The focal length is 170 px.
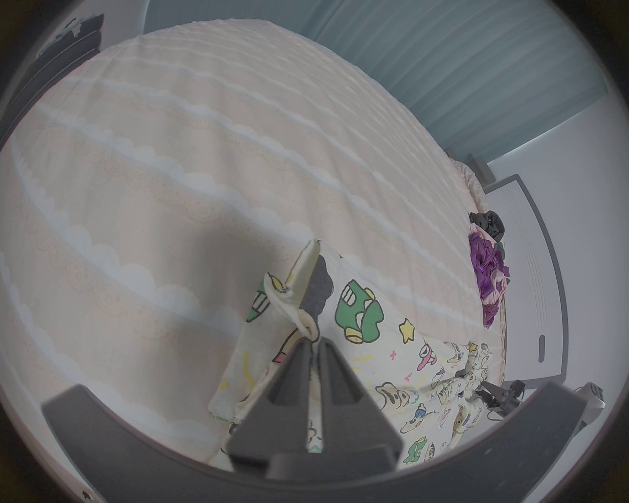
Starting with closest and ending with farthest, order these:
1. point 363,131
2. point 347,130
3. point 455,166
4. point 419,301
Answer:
point 419,301
point 347,130
point 363,131
point 455,166

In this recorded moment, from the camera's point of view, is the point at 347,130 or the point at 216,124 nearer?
the point at 216,124

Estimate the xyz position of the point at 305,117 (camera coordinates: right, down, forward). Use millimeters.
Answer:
(-11, -177, 188)

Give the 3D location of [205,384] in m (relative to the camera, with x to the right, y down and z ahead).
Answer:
(-0.062, 0.076, 0.071)

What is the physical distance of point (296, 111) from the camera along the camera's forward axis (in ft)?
0.604

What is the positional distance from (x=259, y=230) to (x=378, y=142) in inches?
11.61

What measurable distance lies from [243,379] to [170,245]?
9.2cm

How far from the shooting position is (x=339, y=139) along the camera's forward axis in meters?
0.207

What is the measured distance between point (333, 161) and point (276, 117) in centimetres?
8.5

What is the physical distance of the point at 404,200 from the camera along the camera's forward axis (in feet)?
0.811

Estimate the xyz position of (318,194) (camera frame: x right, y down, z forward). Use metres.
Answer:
(0.004, -0.054, 0.155)

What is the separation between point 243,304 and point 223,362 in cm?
3.7

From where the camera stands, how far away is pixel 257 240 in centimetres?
11.4

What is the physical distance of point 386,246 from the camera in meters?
0.184

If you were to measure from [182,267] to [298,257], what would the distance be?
0.252 feet

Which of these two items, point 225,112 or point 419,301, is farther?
point 419,301

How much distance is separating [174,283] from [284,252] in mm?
75

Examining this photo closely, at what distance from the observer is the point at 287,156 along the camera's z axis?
0.151 meters

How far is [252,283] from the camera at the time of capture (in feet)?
0.341

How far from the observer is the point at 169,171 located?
93 millimetres

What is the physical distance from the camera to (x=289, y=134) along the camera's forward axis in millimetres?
162

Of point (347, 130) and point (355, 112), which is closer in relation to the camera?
point (347, 130)

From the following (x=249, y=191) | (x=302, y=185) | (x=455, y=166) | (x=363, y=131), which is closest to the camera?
(x=249, y=191)
